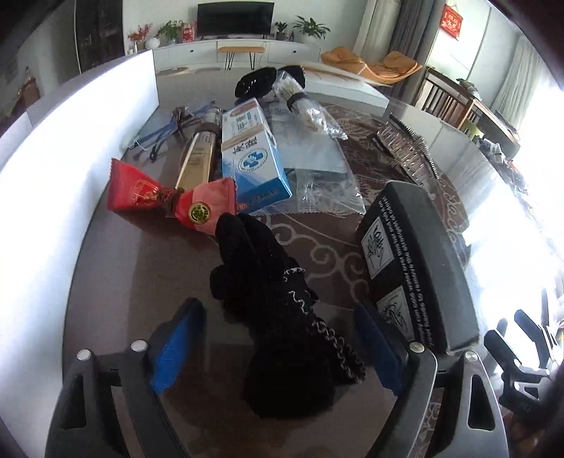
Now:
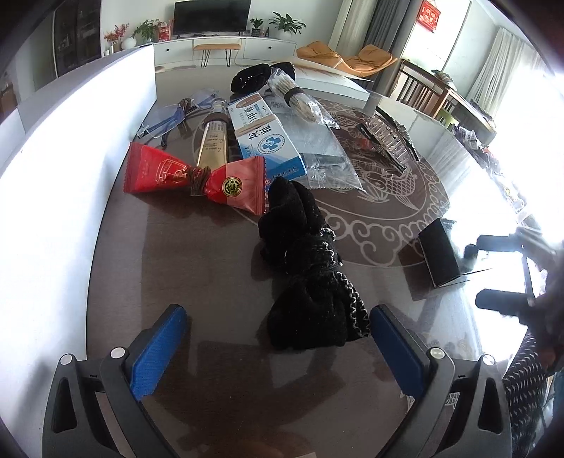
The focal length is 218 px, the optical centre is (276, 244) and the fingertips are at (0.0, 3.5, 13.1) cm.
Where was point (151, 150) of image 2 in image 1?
[128, 168]
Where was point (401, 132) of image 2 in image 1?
[418, 145]
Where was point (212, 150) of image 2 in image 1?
[194, 166]
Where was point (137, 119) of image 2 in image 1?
[131, 129]
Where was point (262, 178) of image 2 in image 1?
[234, 203]
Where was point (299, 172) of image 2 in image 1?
[280, 195]
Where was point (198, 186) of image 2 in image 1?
[169, 209]
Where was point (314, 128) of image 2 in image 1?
[317, 138]
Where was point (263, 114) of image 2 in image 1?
[253, 124]
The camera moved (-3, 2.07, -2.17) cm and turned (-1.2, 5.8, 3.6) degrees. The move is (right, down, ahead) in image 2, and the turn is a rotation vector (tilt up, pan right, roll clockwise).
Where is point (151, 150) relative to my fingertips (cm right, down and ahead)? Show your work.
Match in image 1: (128, 168)
Lens distortion: too large to triangulate
Estimated depth ≈ 13.7 cm
Right of the camera ≈ -9.7 cm
Down from the camera ≈ -7.3 cm
Offset = (right, down, depth) - fingertips = (-9.7, -7.3, 13.7) - (0.0, 3.5, 13.1) = (-9.7, -10.8, 0.6) cm
Between the fingers? no
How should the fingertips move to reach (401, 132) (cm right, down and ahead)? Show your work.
Match in image 1: (418, 145)
Lens distortion: too large to triangulate
Estimated depth ≈ 21.2 cm
Right of the camera ≈ 15.5 cm
Down from the camera ≈ -13.9 cm
Offset = (right, down, depth) - fingertips = (15.5, -13.9, 21.2) - (0.0, 3.5, 13.1) = (15.5, -17.4, 8.1) cm
Between the fingers? no
